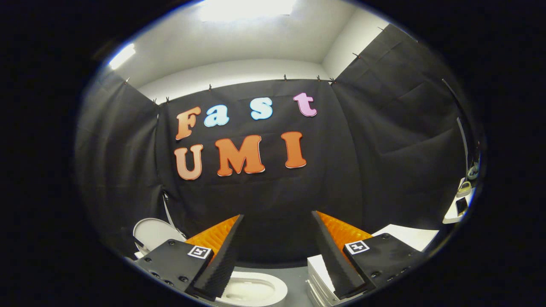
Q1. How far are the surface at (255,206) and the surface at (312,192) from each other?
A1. Approximately 473 millimeters.

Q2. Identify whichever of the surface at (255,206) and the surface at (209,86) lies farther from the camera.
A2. The surface at (209,86) sits farther back.

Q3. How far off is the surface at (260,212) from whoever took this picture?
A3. Estimated at 1058 millimeters.

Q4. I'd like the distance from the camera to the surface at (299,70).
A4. It's about 2263 millimeters away.

